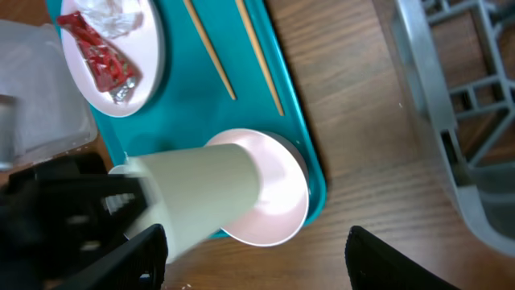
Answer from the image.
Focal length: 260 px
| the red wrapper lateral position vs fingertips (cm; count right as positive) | -18.6 |
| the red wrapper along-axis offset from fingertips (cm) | 26.9 |
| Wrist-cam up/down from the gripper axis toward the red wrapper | up |
